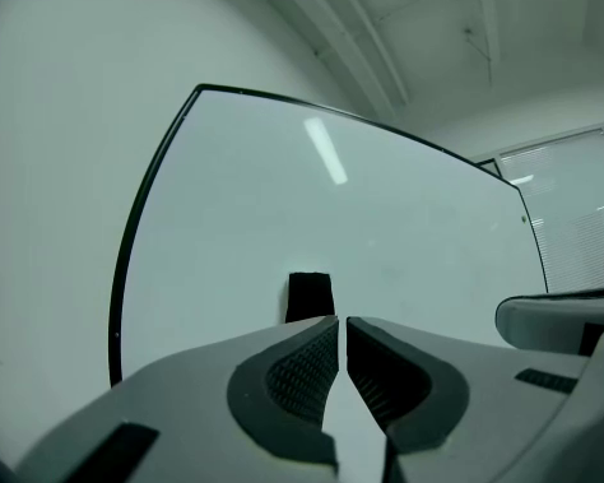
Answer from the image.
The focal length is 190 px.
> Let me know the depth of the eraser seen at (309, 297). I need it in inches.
Somewhere near 9.0 inches.
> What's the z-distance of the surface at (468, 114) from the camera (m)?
Looks like 1.275 metres.
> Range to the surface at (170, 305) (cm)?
It's 21.5 centimetres away.
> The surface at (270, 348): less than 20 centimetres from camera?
Yep
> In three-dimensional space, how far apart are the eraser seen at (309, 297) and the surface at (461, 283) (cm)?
~31.9 centimetres
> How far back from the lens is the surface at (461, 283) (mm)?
The depth is 303 millimetres.
